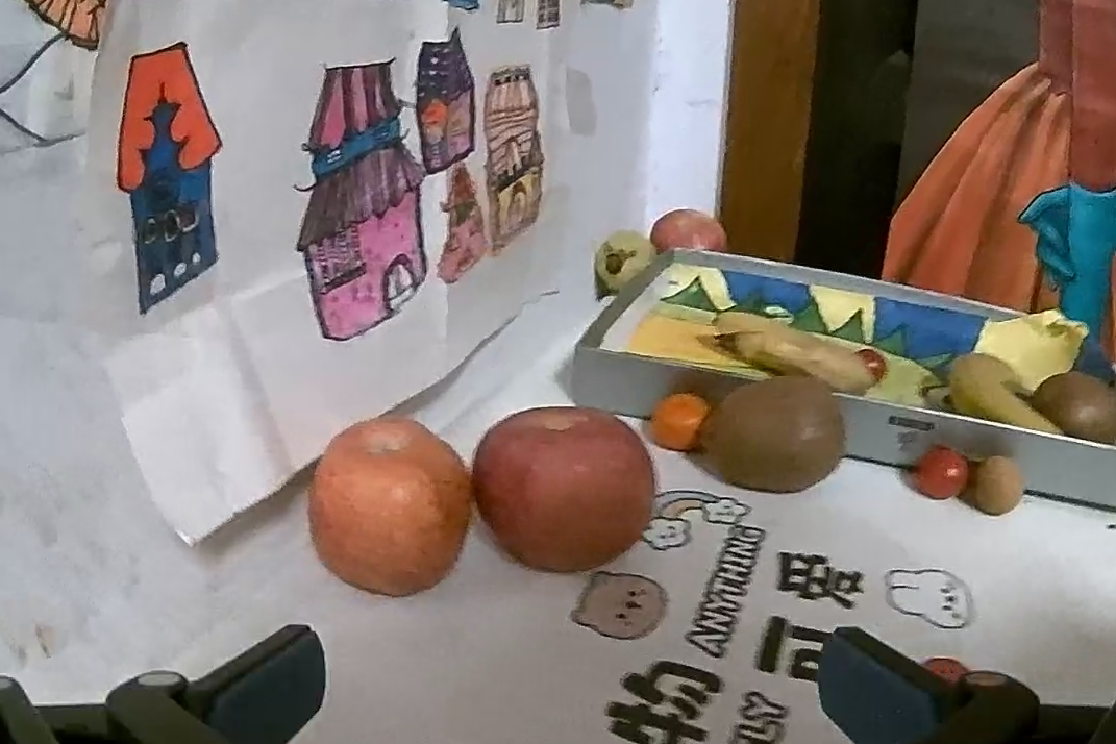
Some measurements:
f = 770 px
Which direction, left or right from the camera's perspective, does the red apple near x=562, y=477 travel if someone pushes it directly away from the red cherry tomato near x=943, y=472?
Left.
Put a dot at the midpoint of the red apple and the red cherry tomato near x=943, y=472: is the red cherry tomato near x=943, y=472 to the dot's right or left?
Right.
